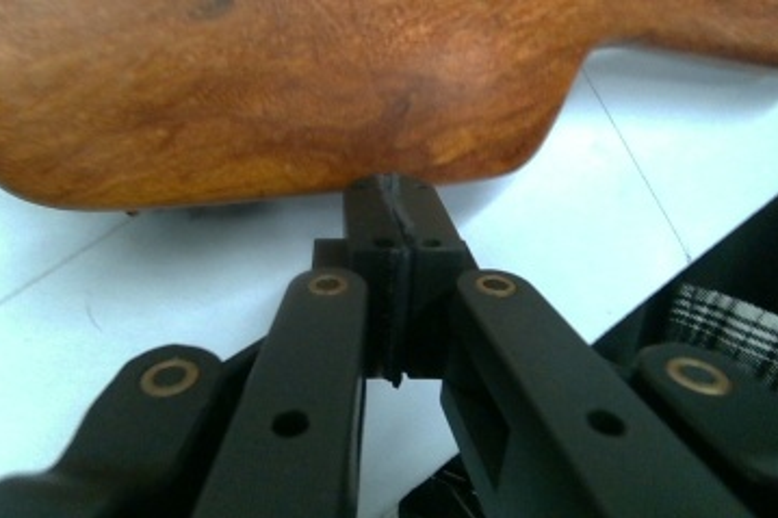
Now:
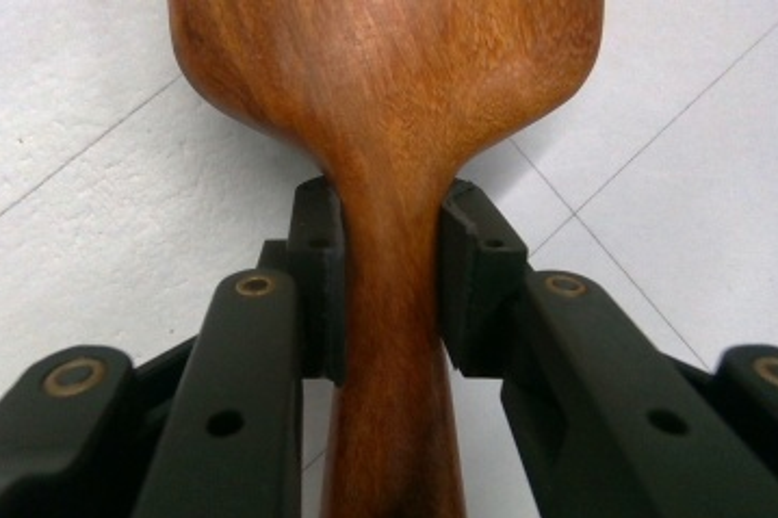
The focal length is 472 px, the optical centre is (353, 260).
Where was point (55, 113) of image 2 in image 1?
out of view
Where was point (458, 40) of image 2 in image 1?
out of view
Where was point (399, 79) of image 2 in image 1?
out of view
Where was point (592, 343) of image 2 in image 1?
on the gripper
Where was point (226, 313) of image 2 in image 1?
on the gripper
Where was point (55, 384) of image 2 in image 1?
on the gripper
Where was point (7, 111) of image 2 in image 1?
out of view
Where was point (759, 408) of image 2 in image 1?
on the gripper
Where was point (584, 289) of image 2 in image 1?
on the gripper
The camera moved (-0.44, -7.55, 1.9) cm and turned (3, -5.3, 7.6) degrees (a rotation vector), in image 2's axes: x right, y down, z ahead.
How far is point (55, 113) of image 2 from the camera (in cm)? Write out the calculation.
Match in image 1: out of view, so can't triangulate
Depth by eye ≈ 11.4 cm
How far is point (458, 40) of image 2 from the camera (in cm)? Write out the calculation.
Match in image 1: out of view, so can't triangulate
Depth by eye ≈ 8.1 cm
